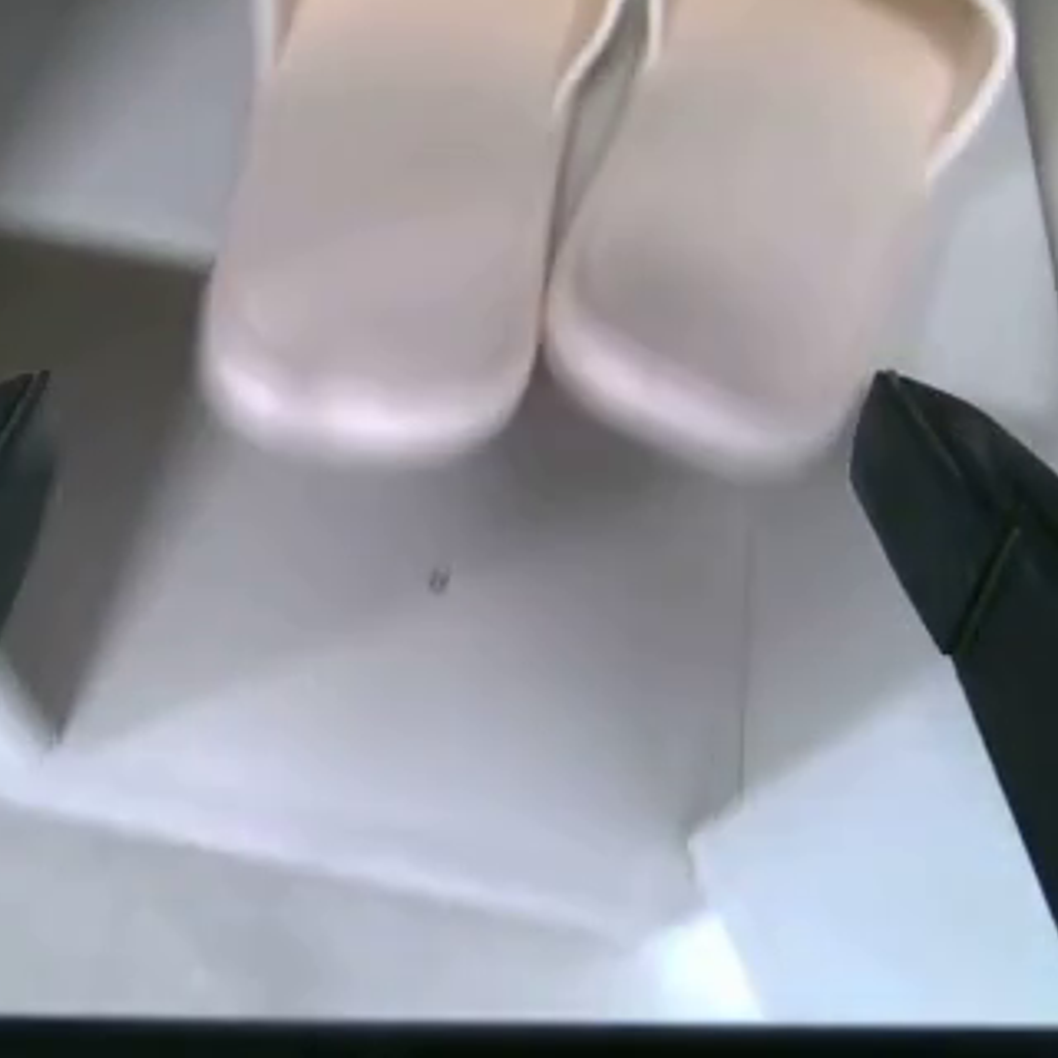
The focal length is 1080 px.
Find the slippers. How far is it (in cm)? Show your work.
Location: (623, 157)
Edge pixels: (626, 107), (927, 242)
Span in the image = sqrt((927 - 626)**2 + (242 - 107)**2) = 330 px
Physical span ~ 8.0 cm
Distance = focal length * physical span / span in the image = 1080 * 8.0 / 330 = 26.2 cm
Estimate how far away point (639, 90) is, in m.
0.27
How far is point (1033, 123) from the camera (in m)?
0.30
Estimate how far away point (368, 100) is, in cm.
26.2
